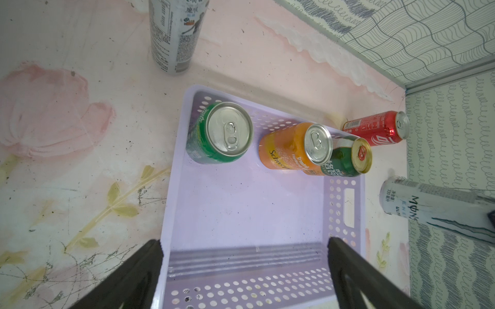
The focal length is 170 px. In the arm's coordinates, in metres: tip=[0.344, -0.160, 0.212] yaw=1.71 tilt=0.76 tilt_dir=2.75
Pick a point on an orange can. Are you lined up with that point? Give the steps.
Orange can: at (298, 147)
Where the gripper would land if lowered vertically: (189, 206)
Gap right in the image ~ 0.120 m
Gap up in the image ~ 0.077 m
Image right, in the arm's axes = (cos(yaw), sin(yaw)) = (cos(1.71), sin(1.71)) = (-0.139, 0.990)
Image up, in the arm's axes = (-sin(yaw), cos(yaw)) = (-0.990, -0.139)
Move = gap right * image right + gap up * image up = 0.120 * (-0.139, 0.990) + 0.077 * (-0.990, -0.139) = (-0.093, 0.108) m
New position = tip + move = (0.344, -0.160) + (-0.093, 0.108) = (0.251, -0.052) m
Distance to move = sqrt((-0.093)**2 + 0.108**2) = 0.143 m
Lined up (within 0.02 m)? 0.143 >= 0.02, so no
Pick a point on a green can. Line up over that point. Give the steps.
Green can: at (220, 133)
Where the gripper would land if lowered vertically: (189, 206)
Gap right in the image ~ 0.009 m
Gap up in the image ~ 0.080 m
Image right, in the arm's axes = (cos(yaw), sin(yaw)) = (cos(1.71), sin(1.71)) = (-0.139, 0.990)
Image up, in the arm's axes = (-sin(yaw), cos(yaw)) = (-0.990, -0.139)
Move = gap right * image right + gap up * image up = 0.009 * (-0.139, 0.990) + 0.080 * (-0.990, -0.139) = (-0.080, -0.002) m
New position = tip + move = (0.344, -0.160) + (-0.080, -0.002) = (0.264, -0.162) m
Distance to move = sqrt((-0.080)**2 + (-0.002)**2) = 0.080 m
Lined up before moving (within 0.02 m)? 0.080 >= 0.02, so no
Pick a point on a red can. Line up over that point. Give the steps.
Red can: at (384, 128)
Where the gripper would land if lowered vertically: (189, 206)
Gap right in the image ~ 0.359 m
Gap up in the image ~ 0.134 m
Image right, in the arm's axes = (cos(yaw), sin(yaw)) = (cos(1.71), sin(1.71)) = (-0.139, 0.990)
Image up, in the arm's axes = (-sin(yaw), cos(yaw)) = (-0.990, -0.139)
Move = gap right * image right + gap up * image up = 0.359 * (-0.139, 0.990) + 0.134 * (-0.990, -0.139) = (-0.183, 0.337) m
New position = tip + move = (0.344, -0.160) + (-0.183, 0.337) = (0.161, 0.177) m
Distance to move = sqrt((-0.183)**2 + 0.337**2) = 0.383 m
Lined up before moving (within 0.02 m)? 0.383 >= 0.02, so no
